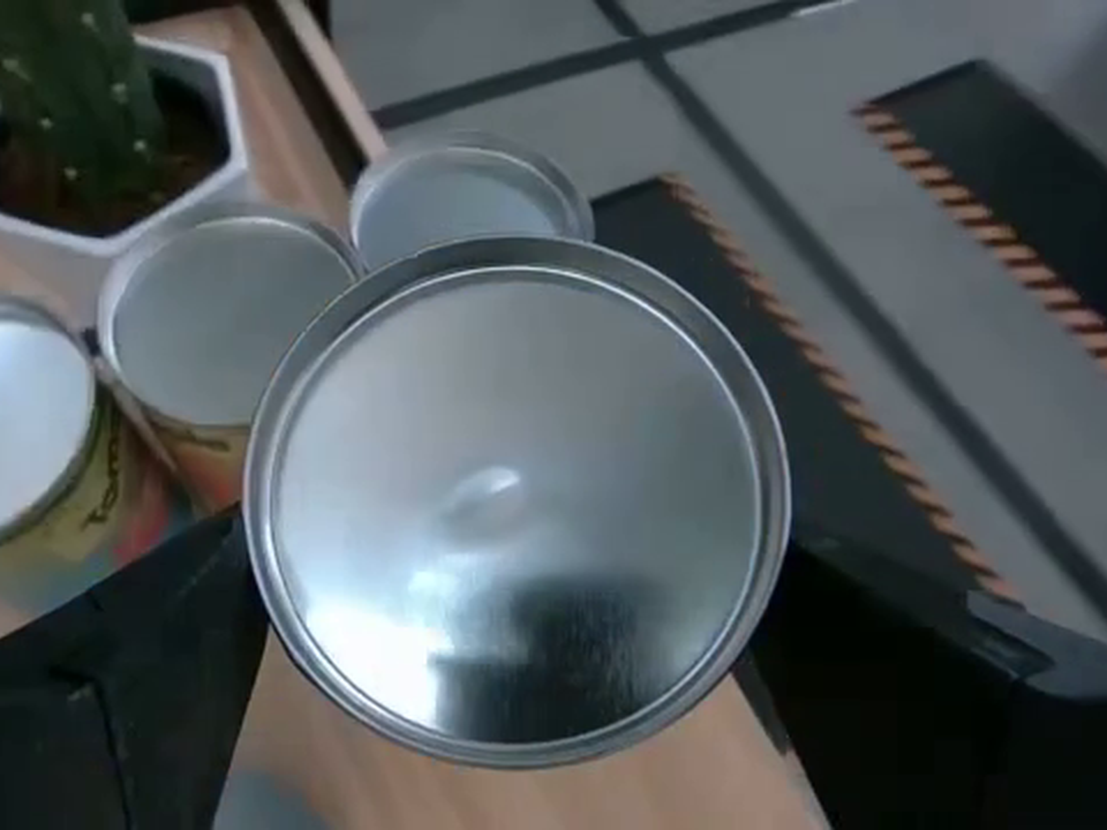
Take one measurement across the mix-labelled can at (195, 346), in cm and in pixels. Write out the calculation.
Physical size ≈ 6.7 cm
Edge pixels: (153, 426), (270, 206)
Apparent size = √((270 − 153)² + (426 − 206)²) = 249 px
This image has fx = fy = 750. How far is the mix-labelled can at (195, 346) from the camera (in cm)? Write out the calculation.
Distance = focal length × physical size / apparent size = 750 × 6.7 / 249 = 20.2 cm
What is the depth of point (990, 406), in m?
1.438
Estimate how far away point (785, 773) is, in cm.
23.9
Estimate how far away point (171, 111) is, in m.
0.379
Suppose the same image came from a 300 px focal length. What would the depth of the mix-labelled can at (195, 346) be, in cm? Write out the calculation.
Distance = focal length × physical size / apparent size = 300 × 6.7 / 249 = 8.1 cm
